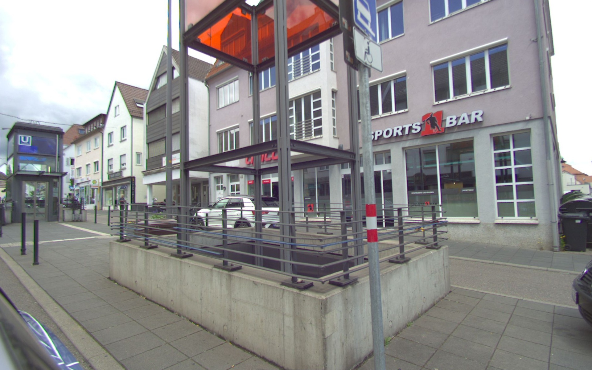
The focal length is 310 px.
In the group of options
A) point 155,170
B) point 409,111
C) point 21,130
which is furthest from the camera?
point 155,170

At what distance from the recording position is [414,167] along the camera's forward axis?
16.0m

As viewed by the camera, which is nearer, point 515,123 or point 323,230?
point 515,123

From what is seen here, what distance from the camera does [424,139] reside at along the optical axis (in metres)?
11.5

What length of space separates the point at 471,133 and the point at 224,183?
14106 millimetres

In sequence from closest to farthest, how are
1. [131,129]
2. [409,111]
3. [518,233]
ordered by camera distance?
[518,233] → [409,111] → [131,129]

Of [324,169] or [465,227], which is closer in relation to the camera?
[465,227]

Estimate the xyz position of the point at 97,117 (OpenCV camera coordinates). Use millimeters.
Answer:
(-23688, -7888, 37566)

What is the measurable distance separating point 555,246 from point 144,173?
28.0m

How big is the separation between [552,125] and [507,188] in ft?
7.02

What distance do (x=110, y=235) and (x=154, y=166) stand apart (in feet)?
55.7

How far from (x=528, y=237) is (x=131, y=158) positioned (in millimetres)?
31171

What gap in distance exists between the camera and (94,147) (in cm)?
3743

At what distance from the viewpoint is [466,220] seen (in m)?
10.5

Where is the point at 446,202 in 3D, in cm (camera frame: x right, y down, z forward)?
(566, 66, 1128)

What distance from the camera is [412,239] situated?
10.8 metres

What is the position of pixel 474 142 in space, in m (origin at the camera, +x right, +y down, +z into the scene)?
(6.29, -1.39, 10.54)

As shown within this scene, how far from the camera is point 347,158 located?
4.96 meters

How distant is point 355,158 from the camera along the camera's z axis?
4847 mm

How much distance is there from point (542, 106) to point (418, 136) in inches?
146

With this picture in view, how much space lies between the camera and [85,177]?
3906cm

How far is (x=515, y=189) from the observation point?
32.1 ft

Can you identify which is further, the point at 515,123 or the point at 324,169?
the point at 324,169
